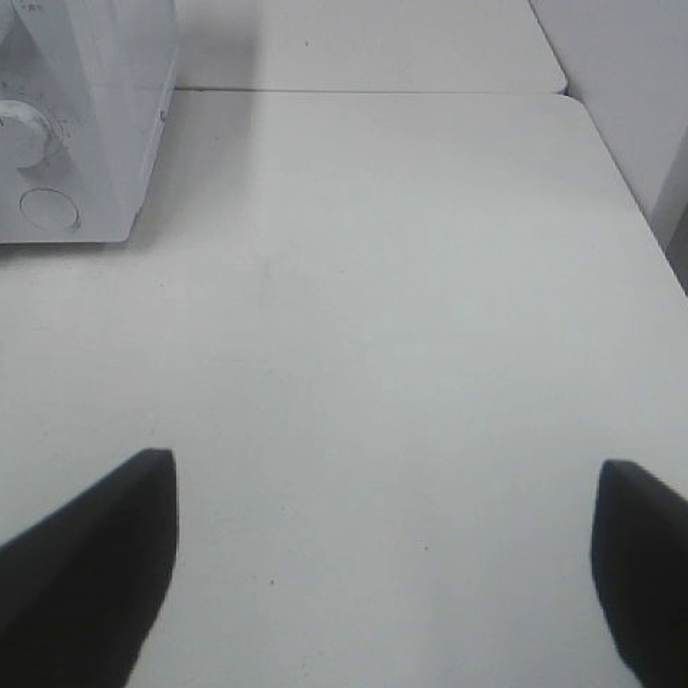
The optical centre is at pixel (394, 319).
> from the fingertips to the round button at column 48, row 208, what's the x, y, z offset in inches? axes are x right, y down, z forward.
(-9.1, -4.1, 14.2)
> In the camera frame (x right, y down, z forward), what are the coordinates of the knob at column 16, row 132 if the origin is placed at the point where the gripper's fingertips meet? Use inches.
(-8.7, -5.5, 12.0)
